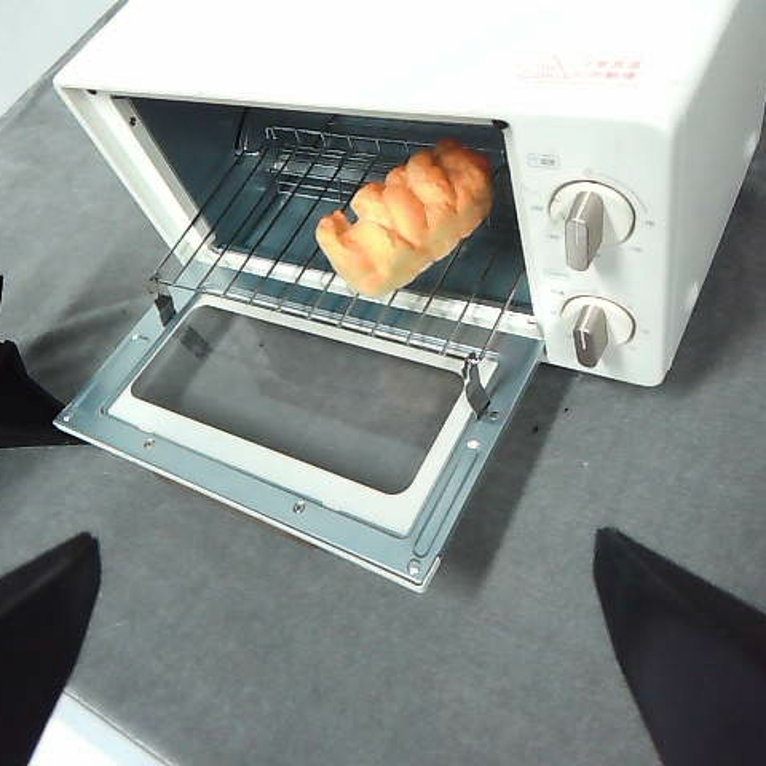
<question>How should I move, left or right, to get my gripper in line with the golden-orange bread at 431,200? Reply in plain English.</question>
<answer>Horizontally, the golden-orange bread at 431,200 is offset from the gripper to the right.</answer>
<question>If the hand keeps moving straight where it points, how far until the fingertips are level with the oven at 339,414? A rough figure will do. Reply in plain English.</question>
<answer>The approach depth from the fingertips to the oven at 339,414 is about 34 cm.</answer>
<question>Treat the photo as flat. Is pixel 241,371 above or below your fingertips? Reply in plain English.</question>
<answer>Pixel 241,371 appears above the fingertips in the photo.</answer>
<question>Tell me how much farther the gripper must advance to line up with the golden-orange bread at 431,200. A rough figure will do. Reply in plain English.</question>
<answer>The forward offset of the golden-orange bread at 431,200 from the gripper's fingertips along the tool axis is 30 cm.</answer>
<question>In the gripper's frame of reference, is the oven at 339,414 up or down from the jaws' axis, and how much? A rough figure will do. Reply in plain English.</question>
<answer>The up/down move of the end effector in its own frame that lines it up with the oven at 339,414 is 12 cm down.</answer>
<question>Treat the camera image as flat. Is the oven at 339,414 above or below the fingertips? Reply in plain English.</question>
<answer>In the camera image, the oven at 339,414 is above the fingertips.</answer>
